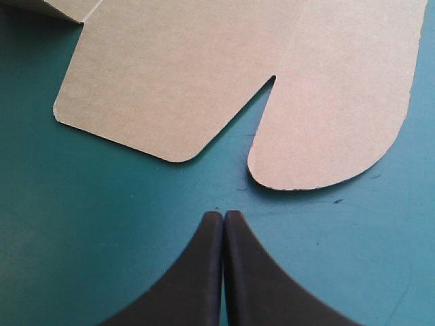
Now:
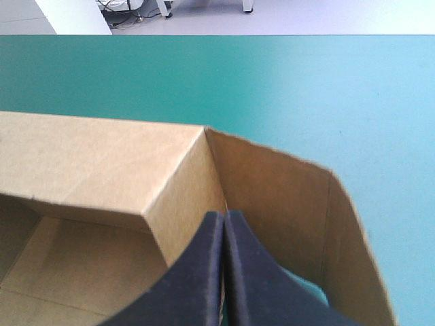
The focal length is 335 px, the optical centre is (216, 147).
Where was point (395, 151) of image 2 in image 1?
out of view
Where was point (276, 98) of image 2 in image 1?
out of view
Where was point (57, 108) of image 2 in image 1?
out of view
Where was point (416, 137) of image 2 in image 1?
out of view
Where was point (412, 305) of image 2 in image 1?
out of view
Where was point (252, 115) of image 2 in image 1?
out of view
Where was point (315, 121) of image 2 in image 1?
out of view
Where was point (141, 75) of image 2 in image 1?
out of view
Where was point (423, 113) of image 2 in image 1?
out of view
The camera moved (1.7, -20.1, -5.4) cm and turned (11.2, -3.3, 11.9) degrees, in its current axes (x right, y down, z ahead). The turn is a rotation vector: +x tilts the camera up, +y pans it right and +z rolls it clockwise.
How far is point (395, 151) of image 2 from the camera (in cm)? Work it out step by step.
Same point in image 1: out of view, so can't triangulate
Depth by eye ≈ 43.1 cm
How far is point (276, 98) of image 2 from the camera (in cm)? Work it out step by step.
Same point in image 1: out of view, so can't triangulate
Depth by eye ≈ 52.4 cm
